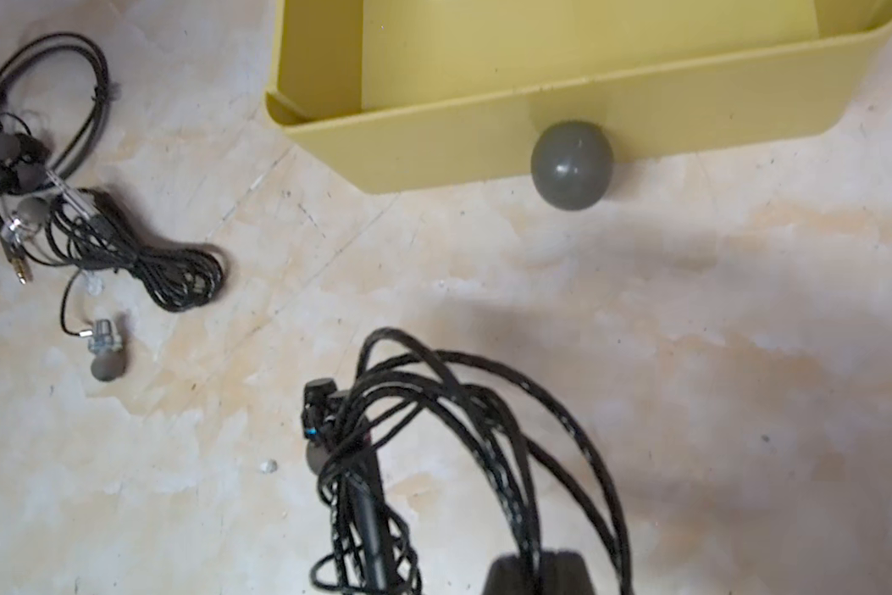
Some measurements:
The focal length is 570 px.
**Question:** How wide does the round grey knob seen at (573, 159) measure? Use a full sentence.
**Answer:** The width across the round grey knob seen at (573, 159) works out to 2.7 centimeters.

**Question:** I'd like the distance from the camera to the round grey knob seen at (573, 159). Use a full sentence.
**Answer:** Relative to the camera, the round grey knob seen at (573, 159) sits at a depth of 18.5 centimeters.

